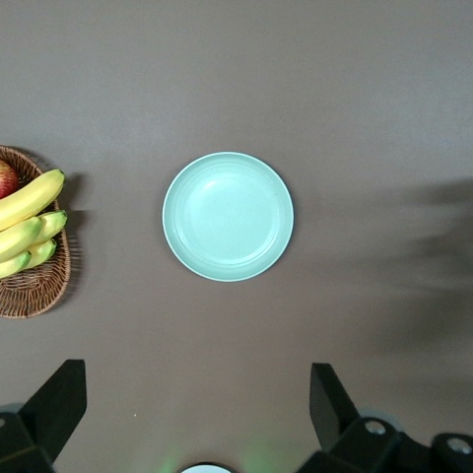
Q: To reach the mint-green plate near 227,206, which way would the wicker basket near 26,295 need to slide across the image, right or left?
A: right
Q: Hey, quick question: would the mint-green plate near 227,206 be too wide for the gripper if the fingers open to 13 in? True or false?
A: False.
Q: In the camera image, is the mint-green plate near 227,206 up or down from the wicker basket near 26,295?
A: up
